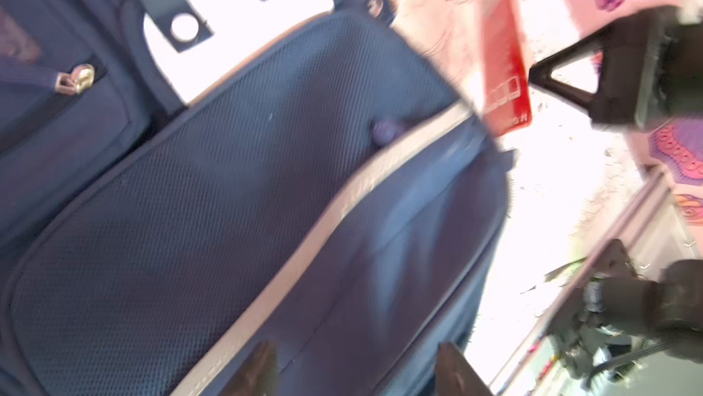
[request] Should the gripper move up or down in the image if it needs to get closer to the zip at column 8, row 70?
[reply] up
[request] To end up at the bag at column 299, row 219, should the zip at column 8, row 70 be nudged left or right?
[reply] right
[request] can you tell me if the zip at column 8, row 70 is down or up from the bag at column 299, row 219 in the picture?
[reply] up
